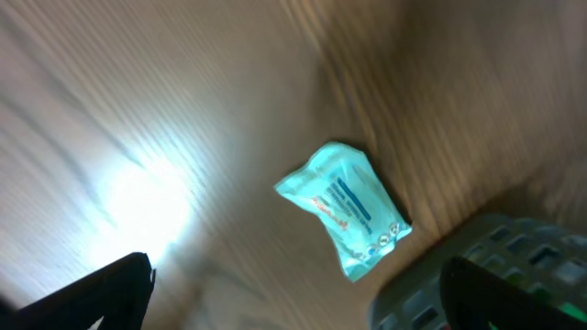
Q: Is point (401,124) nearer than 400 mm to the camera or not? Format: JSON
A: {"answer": true}
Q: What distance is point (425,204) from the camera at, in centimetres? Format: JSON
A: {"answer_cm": 31.8}
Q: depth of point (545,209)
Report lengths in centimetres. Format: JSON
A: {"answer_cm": 33.7}
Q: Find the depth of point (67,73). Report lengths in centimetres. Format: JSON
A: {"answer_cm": 24.9}
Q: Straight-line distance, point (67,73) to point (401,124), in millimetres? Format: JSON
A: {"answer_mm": 302}
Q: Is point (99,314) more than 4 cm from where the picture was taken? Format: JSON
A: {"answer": true}
